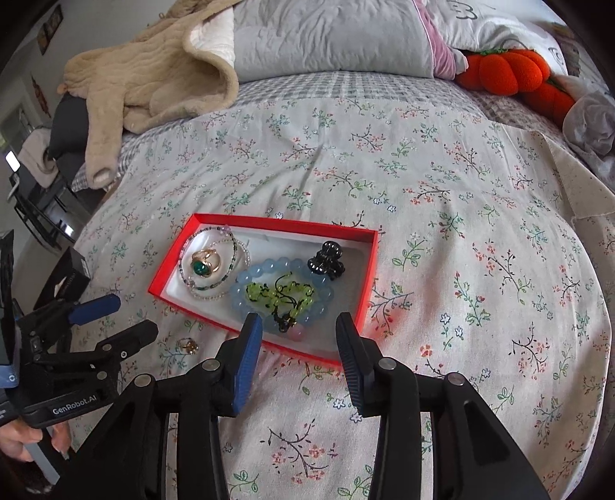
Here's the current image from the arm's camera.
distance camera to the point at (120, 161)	58.6 centimetres
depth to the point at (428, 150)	29.6 centimetres
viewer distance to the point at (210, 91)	49.0 centimetres
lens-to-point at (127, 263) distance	28.5 centimetres
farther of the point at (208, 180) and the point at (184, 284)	the point at (208, 180)
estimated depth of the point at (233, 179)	34.1 centimetres
